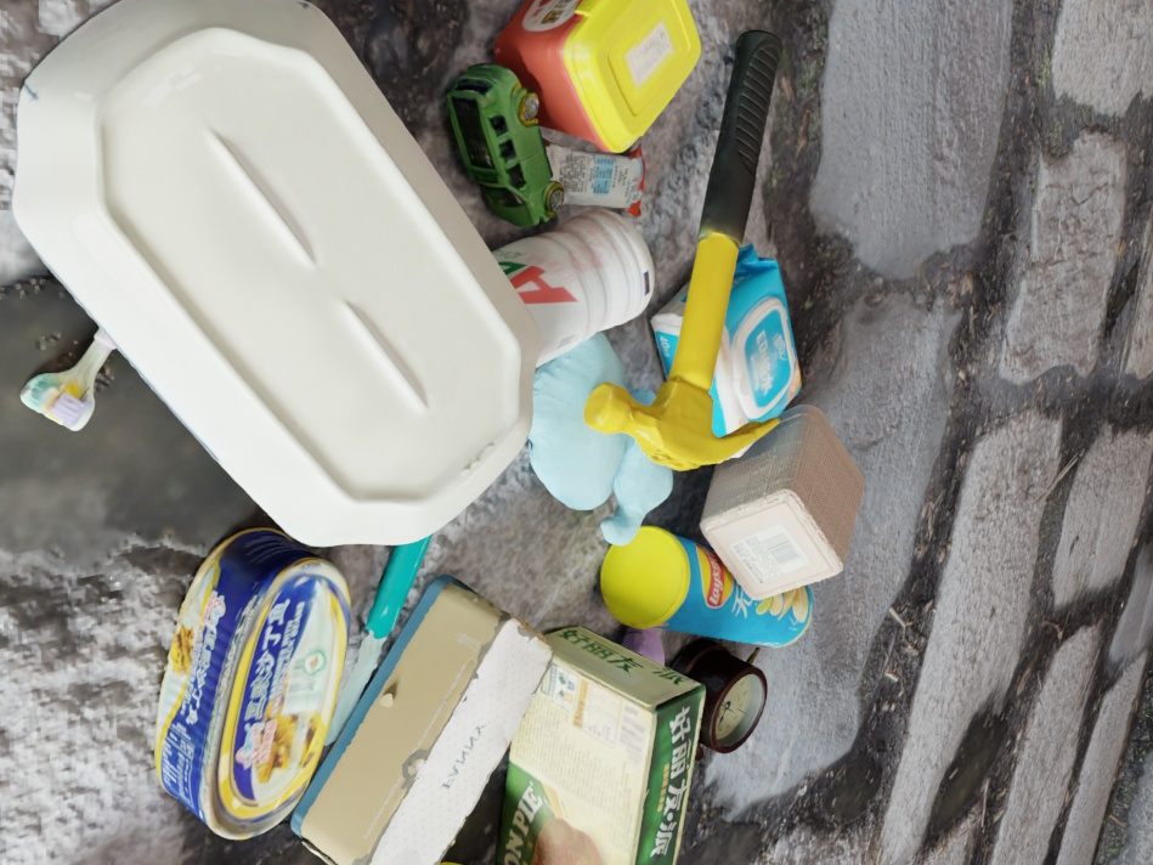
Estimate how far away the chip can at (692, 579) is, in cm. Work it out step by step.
Edge pixels: (602, 560), (799, 638)
True size across the line of sight ≈ 16.2 cm
Size in the image = √((799 − 602)² + (638 − 560)²) = 212 px
Focal length ≈ 1110 px
Depth = focal length × true size ÷ size in the image = 1110 × 16.2 ÷ 212 = 84.8 cm
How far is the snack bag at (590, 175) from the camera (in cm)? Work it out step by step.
Edge pixels: (552, 176), (646, 176)
True size across the line of sight ≈ 5.6 cm
Size in the image = 646 − 552 = 94 px
Depth = focal length × true size ÷ size in the image = 1110 × 5.6 ÷ 94 = 66.1 cm
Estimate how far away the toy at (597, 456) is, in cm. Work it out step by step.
Edge pixels: (550, 360), (633, 538)
True size across the line of sight ≈ 12.5 cm
Size in the image = √((633 − 550)² + (538 − 360)²) = 196 px
Depth = focal length × true size ÷ size in the image = 1110 × 12.5 ÷ 196 = 70.8 cm
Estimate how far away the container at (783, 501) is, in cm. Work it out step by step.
Edge pixels: (720, 559), (853, 459)
True size across the line of sight ≈ 12.2 cm
Size in the image = √((853 − 720)² + (559 − 459)²) = 166 px
Depth = focal length × true size ÷ size in the image = 1110 × 12.2 ÷ 166 = 81.6 cm
